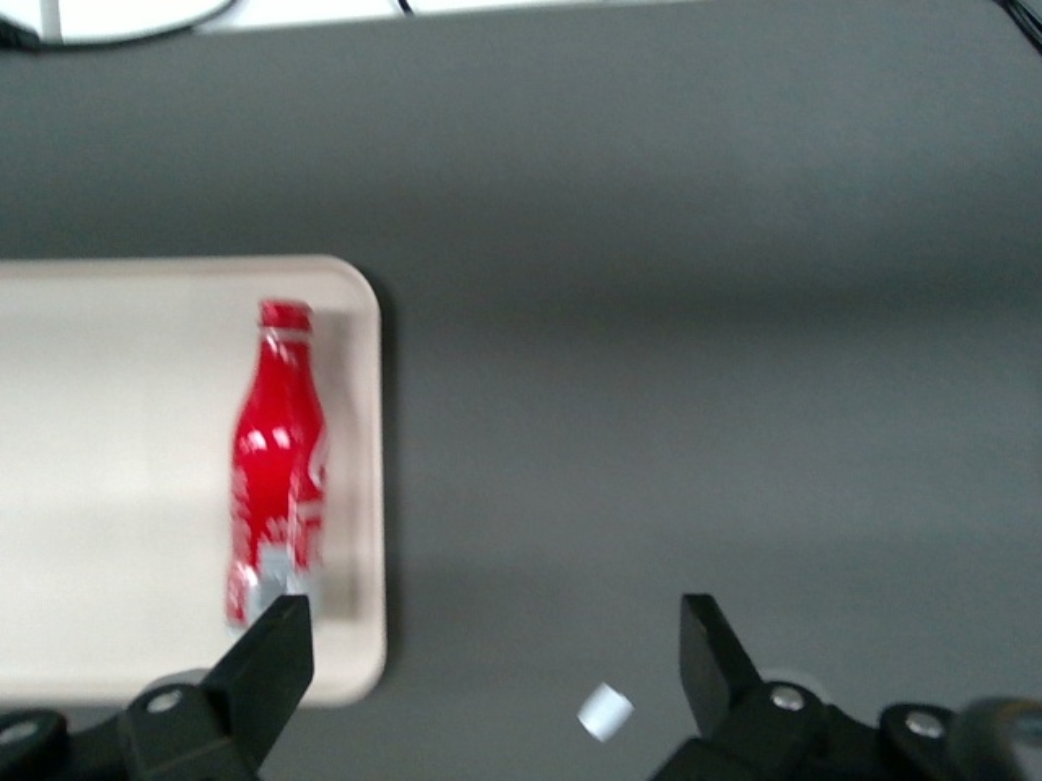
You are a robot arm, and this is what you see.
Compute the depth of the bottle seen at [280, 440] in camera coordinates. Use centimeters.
Somewhere near 35.4 cm.
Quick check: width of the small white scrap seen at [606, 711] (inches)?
Looks like 1.1 in.
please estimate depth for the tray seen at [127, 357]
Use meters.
0.394 m, roughly.
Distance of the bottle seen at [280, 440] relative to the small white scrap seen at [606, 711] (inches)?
Around 10.0 in.
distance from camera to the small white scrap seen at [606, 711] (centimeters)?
The depth is 38.1 cm.
